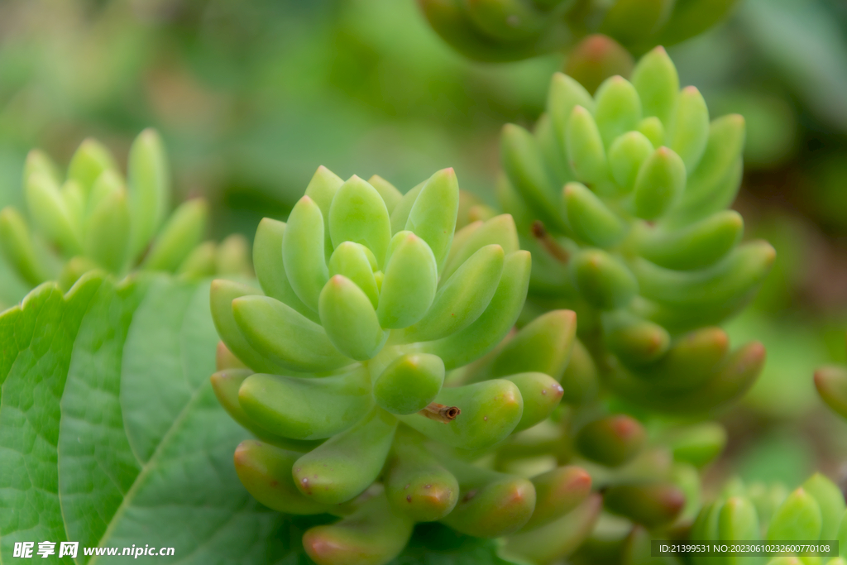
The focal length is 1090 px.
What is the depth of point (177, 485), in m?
0.170
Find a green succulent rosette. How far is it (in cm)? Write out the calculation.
Location: (637, 236)
Edges: (599, 88), (688, 414)
Size in the image = sqrt((688 - 599)^2 + (414 - 88)^2) = 338 px
Real size: about 5.5 cm
Depth = focal length * real size / size in the image = 1090 * 5.5 / 338 = 17.7 cm
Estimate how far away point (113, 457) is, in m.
0.169
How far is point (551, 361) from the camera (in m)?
0.157
